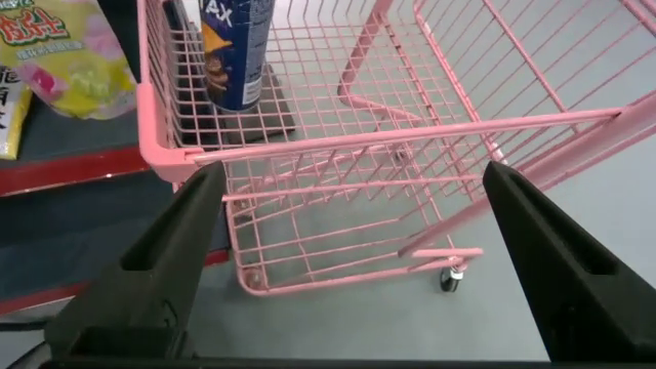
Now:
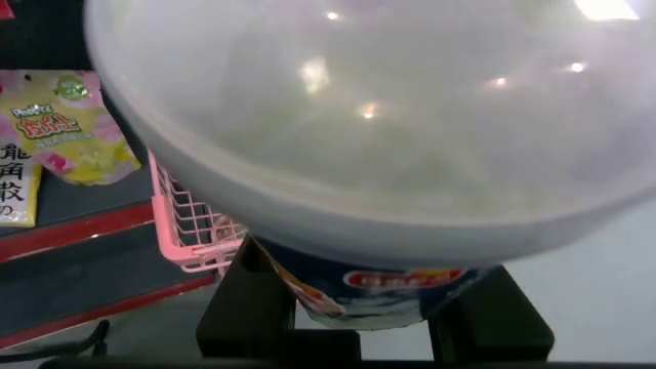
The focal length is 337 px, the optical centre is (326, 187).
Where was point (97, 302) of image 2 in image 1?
[99, 272]
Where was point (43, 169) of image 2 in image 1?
[32, 97]
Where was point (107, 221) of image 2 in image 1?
[102, 163]
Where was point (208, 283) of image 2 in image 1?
[221, 260]
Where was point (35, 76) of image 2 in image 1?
out of view
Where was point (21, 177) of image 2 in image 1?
[4, 103]
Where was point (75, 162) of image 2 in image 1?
[65, 83]
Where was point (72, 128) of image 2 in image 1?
[58, 32]
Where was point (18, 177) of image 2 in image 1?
[2, 103]
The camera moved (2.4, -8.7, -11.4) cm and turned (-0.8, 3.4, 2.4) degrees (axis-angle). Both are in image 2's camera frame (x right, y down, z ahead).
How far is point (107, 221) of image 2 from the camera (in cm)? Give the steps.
Same point in image 1: (102, 163)
Lens distortion: small
With the camera's turn undone = (102, 163) rotated by (0.8, -3.4, -2.4) degrees = (71, 167)
Disparity in y = 167 - 221 = -54 px
Pixels from centre = 167 - 187 = -20 px
Depth = (focal length · move down - pixels from centre · move ahead) / disparity = (337 · (-8.7) - (-20) · (-11.4)) / (-54) = (-2931.9 - 228) / (-54) = -3159.9 / (-54) = 58.5 cm
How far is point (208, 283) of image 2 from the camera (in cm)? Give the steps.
Same point in image 1: (221, 260)
Lens distortion: small
With the camera's turn undone = (221, 260) rotated by (0.8, -3.4, -2.4) degrees = (202, 261)
Disparity in y = 261 - 283 = -22 px
Pixels from centre = 261 - 187 = 74 px
Depth = (focal length · move down - pixels from centre · move ahead) / disparity = (337 · (-8.7) - 74 · (-11.4)) / (-22) = (-2931.9 - (-843.6)) / (-22) = -2088.3 / (-22) = 94.9 cm
